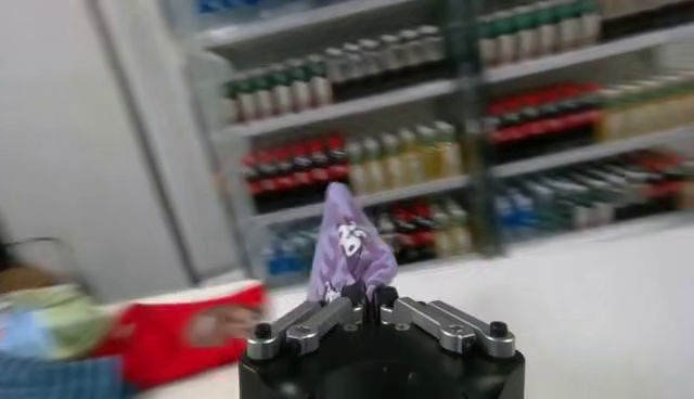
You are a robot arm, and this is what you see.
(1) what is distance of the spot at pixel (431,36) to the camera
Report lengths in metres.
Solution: Approximately 1.286 m
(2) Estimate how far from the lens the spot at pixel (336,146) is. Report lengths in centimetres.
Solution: Approximately 140.5 cm
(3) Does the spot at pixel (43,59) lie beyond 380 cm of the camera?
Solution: Nope
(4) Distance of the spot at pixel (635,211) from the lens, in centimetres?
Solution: Approximately 141.2 cm
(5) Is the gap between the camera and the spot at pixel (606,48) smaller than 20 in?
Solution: Nope
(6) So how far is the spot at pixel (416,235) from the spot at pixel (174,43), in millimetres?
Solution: Approximately 1116 mm
